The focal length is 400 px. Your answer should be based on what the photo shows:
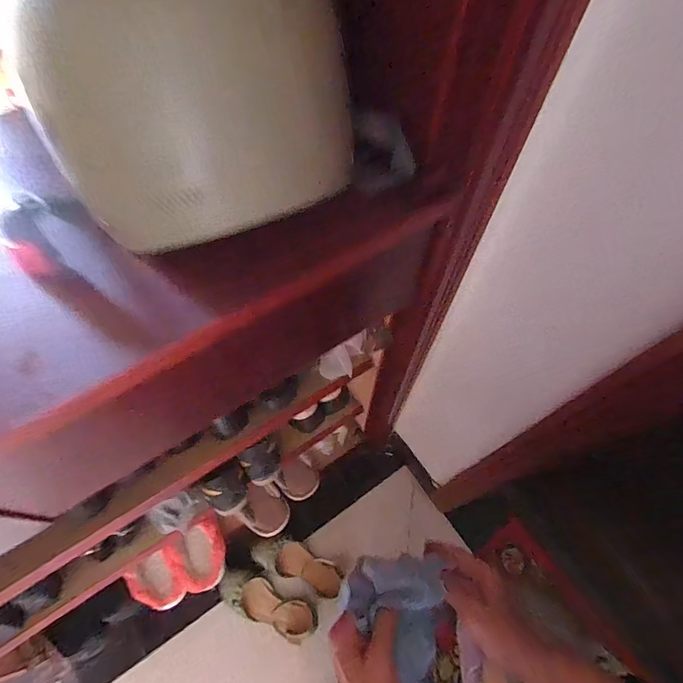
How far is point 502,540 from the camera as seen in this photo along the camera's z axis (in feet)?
3.48

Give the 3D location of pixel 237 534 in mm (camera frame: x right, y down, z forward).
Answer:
(-257, 479, 998)

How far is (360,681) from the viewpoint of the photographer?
0.36 m

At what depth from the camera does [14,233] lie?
25.8cm

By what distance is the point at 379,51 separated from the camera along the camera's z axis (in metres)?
0.26

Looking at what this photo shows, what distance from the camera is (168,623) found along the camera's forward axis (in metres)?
0.96

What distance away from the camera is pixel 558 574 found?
1.07 metres

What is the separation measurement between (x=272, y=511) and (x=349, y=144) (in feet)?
2.76

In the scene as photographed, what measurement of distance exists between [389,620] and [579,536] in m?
0.86

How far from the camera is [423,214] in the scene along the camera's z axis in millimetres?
342

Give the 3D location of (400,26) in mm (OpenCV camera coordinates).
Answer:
(36, -194, 248)

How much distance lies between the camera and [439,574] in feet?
1.44

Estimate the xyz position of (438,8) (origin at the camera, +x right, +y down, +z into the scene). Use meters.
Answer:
(0.056, -0.193, 0.234)

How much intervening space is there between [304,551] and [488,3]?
106.2cm

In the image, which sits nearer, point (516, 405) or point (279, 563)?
point (516, 405)

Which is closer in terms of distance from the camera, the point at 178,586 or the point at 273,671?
the point at 178,586

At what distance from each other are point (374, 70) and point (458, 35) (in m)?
0.06

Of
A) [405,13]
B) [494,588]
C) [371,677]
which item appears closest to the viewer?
[405,13]

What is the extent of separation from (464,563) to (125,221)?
47.6cm

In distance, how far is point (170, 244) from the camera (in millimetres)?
282

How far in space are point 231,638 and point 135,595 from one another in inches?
16.54

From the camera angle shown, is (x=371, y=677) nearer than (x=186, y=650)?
Yes

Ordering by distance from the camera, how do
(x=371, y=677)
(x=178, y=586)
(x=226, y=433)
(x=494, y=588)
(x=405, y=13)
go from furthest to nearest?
(x=178, y=586) → (x=226, y=433) → (x=494, y=588) → (x=371, y=677) → (x=405, y=13)
